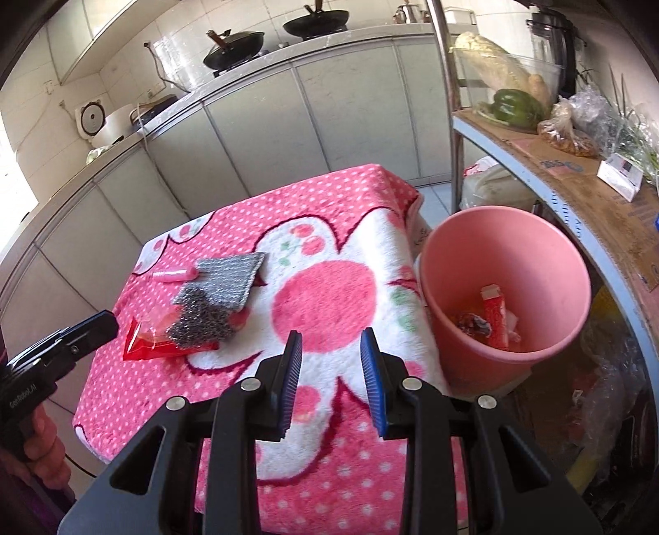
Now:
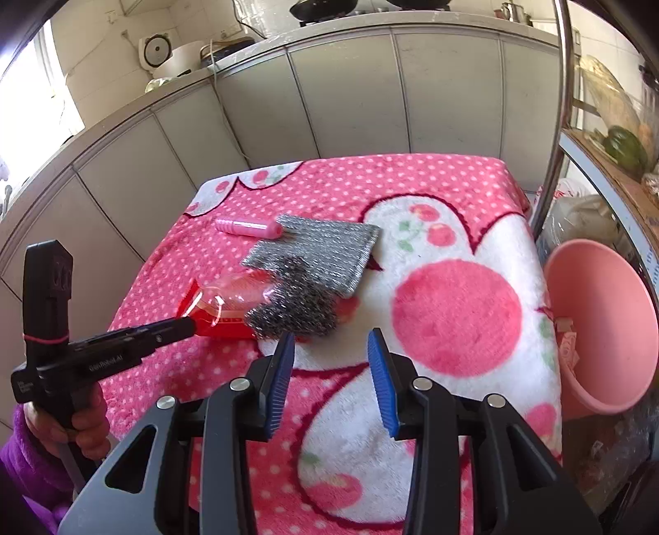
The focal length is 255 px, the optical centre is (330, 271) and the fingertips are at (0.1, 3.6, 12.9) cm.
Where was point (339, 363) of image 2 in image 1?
[238, 358]
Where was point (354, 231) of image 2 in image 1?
[246, 261]
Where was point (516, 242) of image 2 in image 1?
[375, 232]
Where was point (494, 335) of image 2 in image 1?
[353, 313]
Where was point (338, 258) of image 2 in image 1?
[233, 284]
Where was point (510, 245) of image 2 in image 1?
[370, 236]
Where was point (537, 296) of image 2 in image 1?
[390, 272]
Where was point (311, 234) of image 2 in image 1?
[217, 270]
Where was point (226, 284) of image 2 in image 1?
[162, 320]
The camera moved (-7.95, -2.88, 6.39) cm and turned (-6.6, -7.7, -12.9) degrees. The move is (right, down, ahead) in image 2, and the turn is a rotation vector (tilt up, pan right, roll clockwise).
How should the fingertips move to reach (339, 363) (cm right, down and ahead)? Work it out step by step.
In image 1: (238, 358)
Lens distortion: too large to triangulate
Estimated depth ≈ 18.1 cm
Right of the camera ≈ 0.6 cm
Down from the camera ≈ 6.9 cm
From the fingertips = (right, down, depth) − fingertips = (0.6, 6.9, 18.1) − (0.1, 3.6, 12.9) = (0.5, 3.3, 5.2) cm
Would the fingertips close on that exact spot? no
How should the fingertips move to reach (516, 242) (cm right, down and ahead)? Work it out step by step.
In image 1: (375, 232)
Lens distortion: too large to triangulate
Estimated depth ≈ 19.2 cm
Right of the camera ≈ 17.5 cm
Down from the camera ≈ -2.7 cm
From the fingertips = (right, down, depth) − fingertips = (17.5, -2.7, 19.2) − (0.1, 3.6, 12.9) = (17.4, -6.3, 6.3) cm
Would the fingertips close on that exact spot? no
